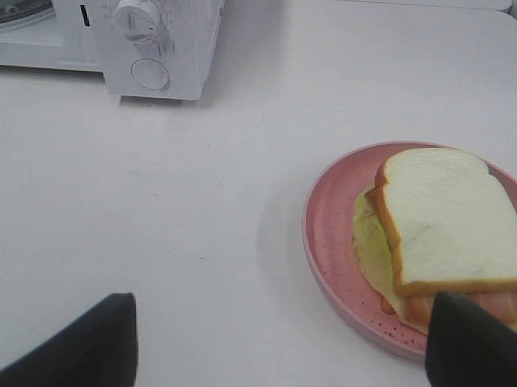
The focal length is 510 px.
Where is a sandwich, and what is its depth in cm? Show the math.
Position in the image: (437, 225)
Edges: (373, 287), (515, 211)
Size in the image = √((515 − 373)² + (287 − 211)²) = 161 px
True size ≈ 12.8 cm
Depth = focal length × true size ÷ size in the image = 510 × 12.8 ÷ 161 = 40.5 cm
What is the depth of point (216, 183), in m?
0.467
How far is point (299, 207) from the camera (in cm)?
45.6
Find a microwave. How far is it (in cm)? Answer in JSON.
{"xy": [139, 29], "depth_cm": 43.5}
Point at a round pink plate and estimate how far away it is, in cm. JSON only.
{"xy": [349, 176], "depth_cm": 45.8}
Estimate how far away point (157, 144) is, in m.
0.496
